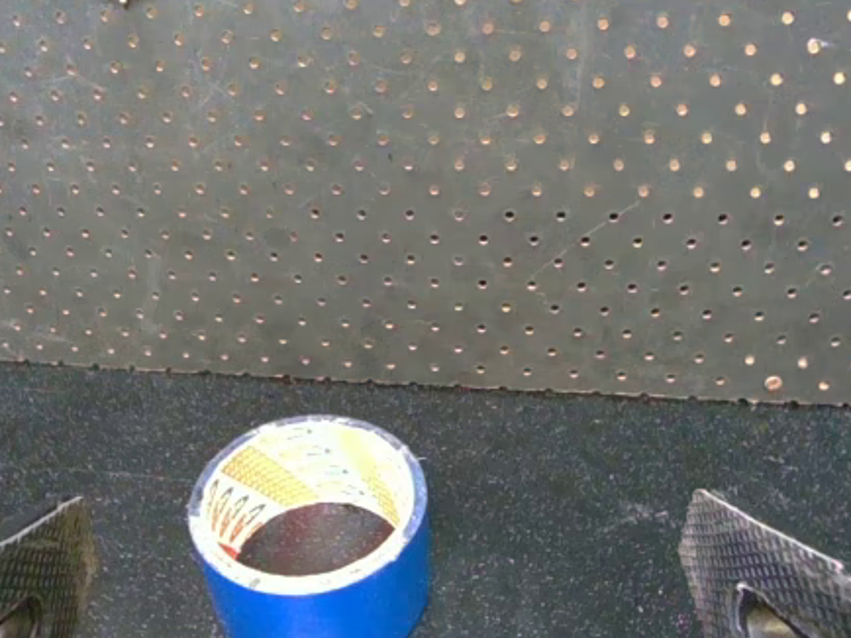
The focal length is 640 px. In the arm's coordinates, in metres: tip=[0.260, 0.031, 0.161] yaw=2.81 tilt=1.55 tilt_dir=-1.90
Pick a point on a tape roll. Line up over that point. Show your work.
Tape roll: at (306, 464)
Where the gripper would land: below the picture
Gap right in the picture ≈ -0.046 m
Gap up in the picture ≈ 0.143 m
Picture right, in the arm's axes = (cos(yaw), sin(yaw)) = (cos(2.81), sin(2.81)) = (-0.946, 0.326)
Picture up, in the arm's axes = (-sin(yaw), cos(yaw)) = (-0.326, -0.946)
Move = gap right * picture right + gap up * picture up = -0.046 * (-0.946, 0.326) + 0.143 * (-0.326, -0.946) = (-0.003, -0.150) m
Target = tip + move = (0.260, 0.031) + (-0.003, -0.150) = (0.257, -0.119) m
Distance to move = sqrt((-0.003)^2 + (-0.150)^2) = 0.150 m
Lined up to begin with (within 0.02 m)? 0.150 >= 0.02, so no
